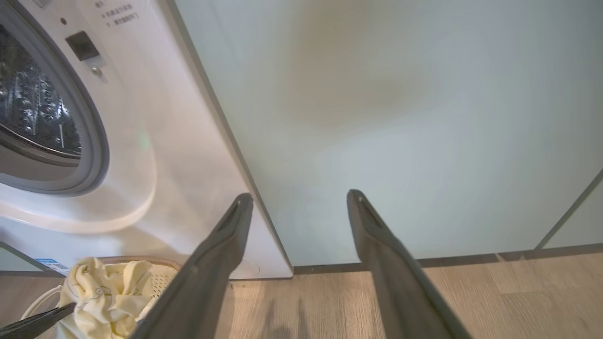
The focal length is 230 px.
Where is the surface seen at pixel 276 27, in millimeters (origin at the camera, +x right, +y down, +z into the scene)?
(-19, -108, 170)

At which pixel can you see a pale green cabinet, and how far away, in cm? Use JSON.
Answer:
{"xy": [400, 118], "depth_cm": 21.9}

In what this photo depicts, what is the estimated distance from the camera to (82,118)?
0.819ft

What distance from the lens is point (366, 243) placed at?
83 mm

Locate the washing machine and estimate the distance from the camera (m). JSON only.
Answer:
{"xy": [155, 155], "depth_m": 0.261}

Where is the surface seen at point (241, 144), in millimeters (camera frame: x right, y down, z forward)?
(-64, -28, 246)

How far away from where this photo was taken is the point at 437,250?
38.1 cm

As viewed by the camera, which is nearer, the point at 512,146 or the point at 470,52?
the point at 470,52

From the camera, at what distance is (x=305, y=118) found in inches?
8.73

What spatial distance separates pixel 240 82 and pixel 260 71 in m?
0.020

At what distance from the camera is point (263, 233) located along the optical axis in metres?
0.363

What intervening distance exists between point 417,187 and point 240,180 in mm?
218

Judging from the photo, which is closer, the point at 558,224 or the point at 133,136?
the point at 133,136

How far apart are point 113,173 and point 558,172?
57.3 centimetres

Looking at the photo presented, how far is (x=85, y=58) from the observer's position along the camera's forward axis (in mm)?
205

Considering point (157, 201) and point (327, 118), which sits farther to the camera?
point (157, 201)

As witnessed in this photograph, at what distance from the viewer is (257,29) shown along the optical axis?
6.76 inches

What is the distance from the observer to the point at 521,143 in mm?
233

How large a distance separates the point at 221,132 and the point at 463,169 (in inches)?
10.70
